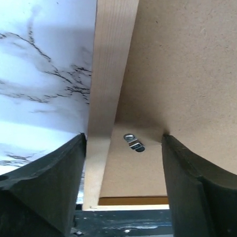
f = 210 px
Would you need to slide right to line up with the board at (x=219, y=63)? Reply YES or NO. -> YES
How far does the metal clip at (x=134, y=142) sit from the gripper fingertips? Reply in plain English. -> Something like 0.012 m.
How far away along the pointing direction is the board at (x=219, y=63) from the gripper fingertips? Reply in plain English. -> Looks like 0.011 m.
